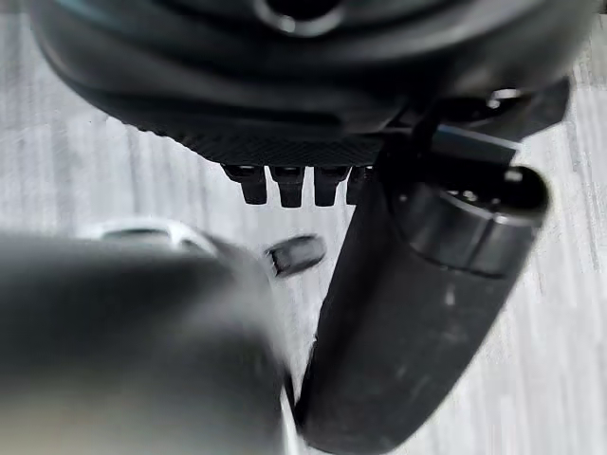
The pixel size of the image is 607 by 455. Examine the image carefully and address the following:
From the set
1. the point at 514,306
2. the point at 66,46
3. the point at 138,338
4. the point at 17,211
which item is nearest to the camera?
the point at 66,46

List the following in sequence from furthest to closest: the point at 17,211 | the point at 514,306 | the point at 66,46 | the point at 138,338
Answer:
the point at 514,306 → the point at 17,211 → the point at 138,338 → the point at 66,46

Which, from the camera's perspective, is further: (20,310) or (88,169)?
(88,169)

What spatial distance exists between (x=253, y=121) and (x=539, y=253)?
856mm

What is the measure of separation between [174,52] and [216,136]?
0.022m

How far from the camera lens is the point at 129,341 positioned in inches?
3.13

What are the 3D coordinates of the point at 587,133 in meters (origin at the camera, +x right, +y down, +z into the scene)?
(0.714, -0.281, 0.763)

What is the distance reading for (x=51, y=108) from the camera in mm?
552

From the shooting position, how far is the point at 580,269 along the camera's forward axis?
0.728 meters

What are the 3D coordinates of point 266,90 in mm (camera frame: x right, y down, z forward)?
(-9, -26, 51)

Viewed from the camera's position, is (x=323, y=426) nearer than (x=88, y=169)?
Yes

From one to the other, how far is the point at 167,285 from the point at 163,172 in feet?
1.925

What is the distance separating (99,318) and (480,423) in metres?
0.821

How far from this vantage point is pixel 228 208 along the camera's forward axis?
0.588 metres

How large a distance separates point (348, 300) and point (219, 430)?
0.041 metres

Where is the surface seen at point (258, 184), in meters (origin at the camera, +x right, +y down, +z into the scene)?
(-0.029, -0.027, 0.140)

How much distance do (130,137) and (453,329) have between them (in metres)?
0.687

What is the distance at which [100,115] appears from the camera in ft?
1.851

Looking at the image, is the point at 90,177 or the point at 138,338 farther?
the point at 90,177

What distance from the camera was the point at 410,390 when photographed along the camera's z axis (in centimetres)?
6.5

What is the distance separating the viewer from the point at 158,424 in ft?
0.234

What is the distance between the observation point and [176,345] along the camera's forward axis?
0.066m

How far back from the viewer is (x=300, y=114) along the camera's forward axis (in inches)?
2.14
